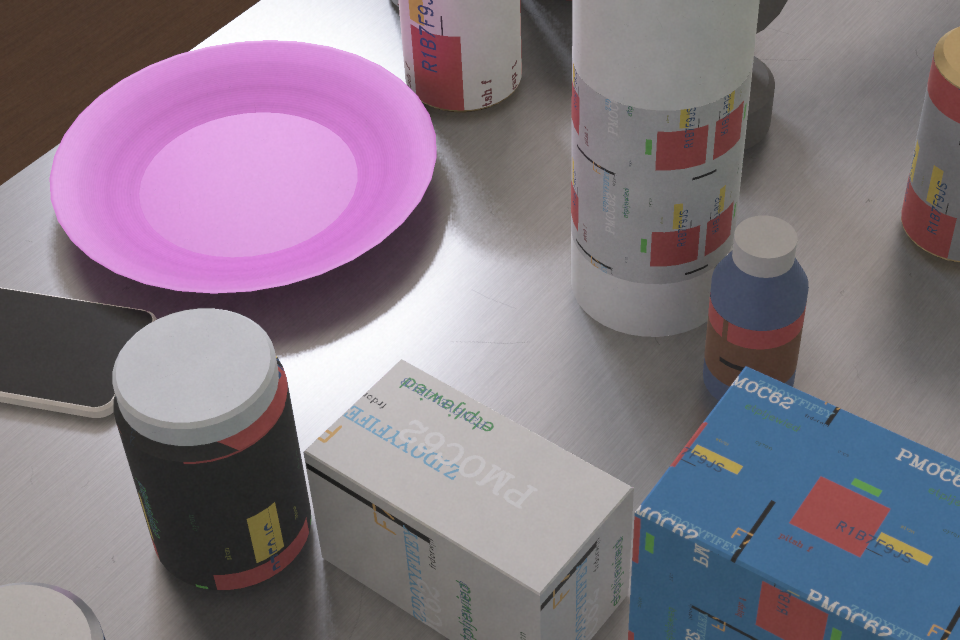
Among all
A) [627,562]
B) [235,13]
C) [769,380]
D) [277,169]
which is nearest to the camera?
[769,380]

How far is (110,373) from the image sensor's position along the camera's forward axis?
86.1 cm

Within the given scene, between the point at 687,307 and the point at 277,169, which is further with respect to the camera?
the point at 277,169

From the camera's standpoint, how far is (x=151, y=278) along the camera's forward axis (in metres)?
0.890

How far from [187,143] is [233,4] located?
62.76 inches

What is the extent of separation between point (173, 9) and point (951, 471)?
2.259 meters

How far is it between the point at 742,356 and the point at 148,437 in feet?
0.973

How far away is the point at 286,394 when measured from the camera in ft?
2.365

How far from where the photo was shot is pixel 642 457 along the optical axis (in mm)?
819

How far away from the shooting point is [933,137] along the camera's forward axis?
861 millimetres

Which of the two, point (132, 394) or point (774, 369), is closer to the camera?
point (132, 394)

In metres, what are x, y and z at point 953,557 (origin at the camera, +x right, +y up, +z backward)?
(0.114, -0.057, -0.392)

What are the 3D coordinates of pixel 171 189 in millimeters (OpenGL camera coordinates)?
(-183, 77, -967)

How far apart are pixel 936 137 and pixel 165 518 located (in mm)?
443

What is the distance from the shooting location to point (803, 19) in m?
1.068

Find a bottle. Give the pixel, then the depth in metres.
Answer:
[756, 306], 0.786 metres

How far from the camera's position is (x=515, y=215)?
37.27 inches

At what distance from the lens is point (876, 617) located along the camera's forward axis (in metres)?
0.381

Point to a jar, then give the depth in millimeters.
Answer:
[212, 447], 697 millimeters
